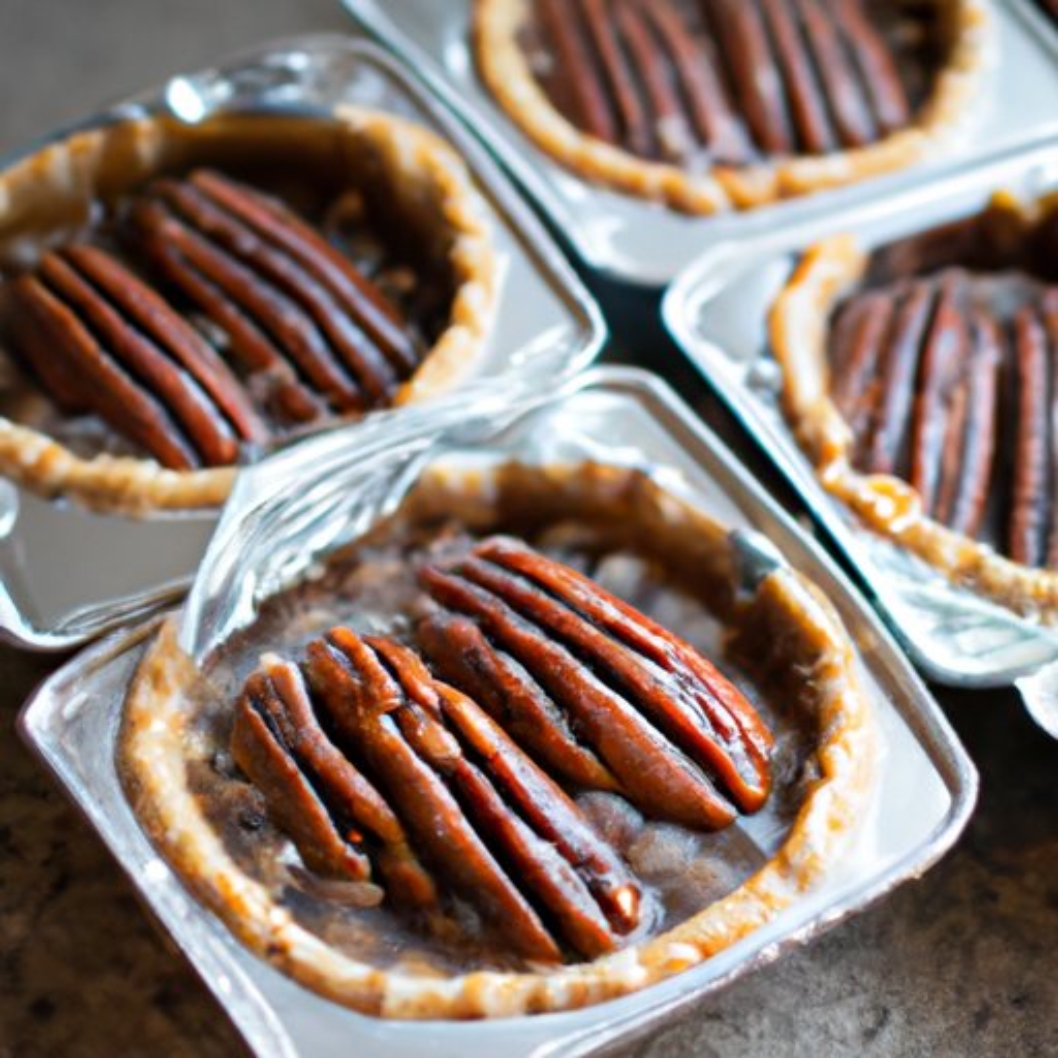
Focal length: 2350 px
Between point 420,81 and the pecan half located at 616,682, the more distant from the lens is point 420,81.
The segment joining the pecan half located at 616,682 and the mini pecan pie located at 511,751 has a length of 0.014 m.
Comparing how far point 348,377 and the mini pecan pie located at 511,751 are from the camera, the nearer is the mini pecan pie located at 511,751.
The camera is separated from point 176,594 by 0.265 m.
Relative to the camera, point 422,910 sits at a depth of 0.241 m.
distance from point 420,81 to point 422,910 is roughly 0.131 m
